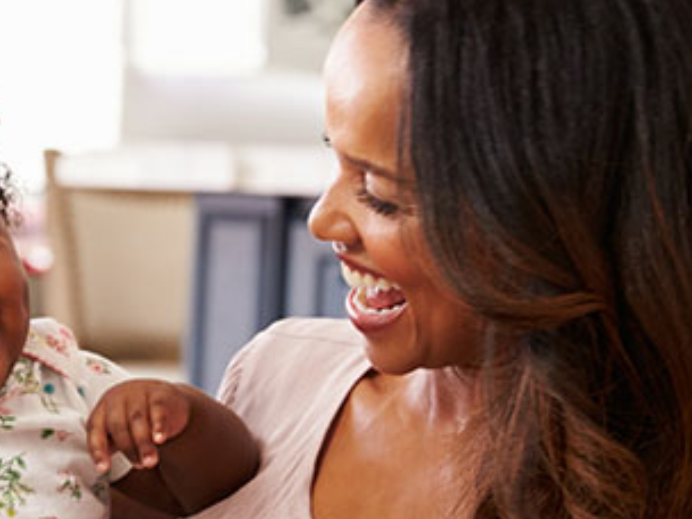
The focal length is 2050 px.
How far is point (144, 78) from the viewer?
508 cm

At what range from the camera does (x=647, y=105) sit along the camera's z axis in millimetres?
1281

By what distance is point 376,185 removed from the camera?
1320mm

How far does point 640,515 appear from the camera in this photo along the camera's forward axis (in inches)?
52.6

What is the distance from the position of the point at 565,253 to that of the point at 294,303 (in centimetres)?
220

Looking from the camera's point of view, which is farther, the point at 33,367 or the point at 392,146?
the point at 33,367

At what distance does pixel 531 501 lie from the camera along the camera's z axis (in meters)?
1.35

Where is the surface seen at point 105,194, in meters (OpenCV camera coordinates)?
(-0.44, -0.12, 3.75)

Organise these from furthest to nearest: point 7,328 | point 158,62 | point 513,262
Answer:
point 158,62, point 7,328, point 513,262

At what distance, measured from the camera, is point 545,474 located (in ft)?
4.47

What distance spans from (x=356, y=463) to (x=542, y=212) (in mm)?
284

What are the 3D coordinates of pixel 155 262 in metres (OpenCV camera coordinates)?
(-0.42, 0.01, 4.53)

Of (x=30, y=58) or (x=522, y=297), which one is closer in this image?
(x=522, y=297)

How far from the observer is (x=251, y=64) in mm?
4865

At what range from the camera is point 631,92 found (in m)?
1.28

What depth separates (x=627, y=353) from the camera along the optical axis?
134 centimetres

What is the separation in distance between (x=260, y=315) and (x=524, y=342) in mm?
2132

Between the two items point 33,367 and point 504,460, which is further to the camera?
point 33,367

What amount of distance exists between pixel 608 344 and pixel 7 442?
47cm

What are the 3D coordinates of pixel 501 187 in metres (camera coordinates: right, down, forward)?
(0.09, -0.04, 1.28)

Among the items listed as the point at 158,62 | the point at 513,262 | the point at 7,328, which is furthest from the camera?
the point at 158,62

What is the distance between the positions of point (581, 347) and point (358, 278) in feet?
0.49

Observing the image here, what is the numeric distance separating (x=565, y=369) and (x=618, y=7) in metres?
0.23
